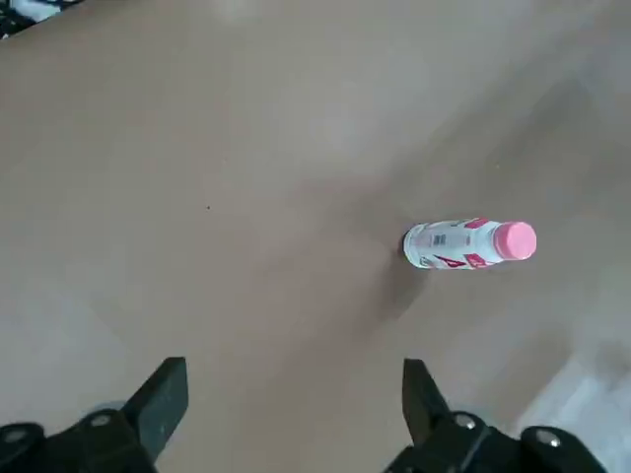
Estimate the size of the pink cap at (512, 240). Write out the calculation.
True span ~ 4.2 cm
Opposite edges: (494, 240), (535, 240)
Span in pixels = 535 - 494 = 41 px
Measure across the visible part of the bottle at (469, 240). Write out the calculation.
True span ~ 5.9 cm
Opposite edges: (469, 219), (469, 268)
Span in pixels = 268 - 219 = 49 px
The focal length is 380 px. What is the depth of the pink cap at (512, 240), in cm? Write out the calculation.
Depth = focal length * true span / span in pixels = 380 * 4.2 / 41 = 38.9 cm
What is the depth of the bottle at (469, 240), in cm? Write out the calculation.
Depth = focal length * true span / span in pixels = 380 * 5.9 / 49 = 45.8 cm
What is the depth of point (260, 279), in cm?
52.2
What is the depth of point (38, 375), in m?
0.45
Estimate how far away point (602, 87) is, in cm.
69.8
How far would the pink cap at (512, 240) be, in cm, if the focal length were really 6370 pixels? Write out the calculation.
Depth = focal length * true span / span in pixels = 6370 * 4.2 / 41 = 652.5 cm
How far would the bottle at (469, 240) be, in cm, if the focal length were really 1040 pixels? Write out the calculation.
Depth = focal length * true span / span in pixels = 1040 * 5.9 / 49 = 125.2 cm
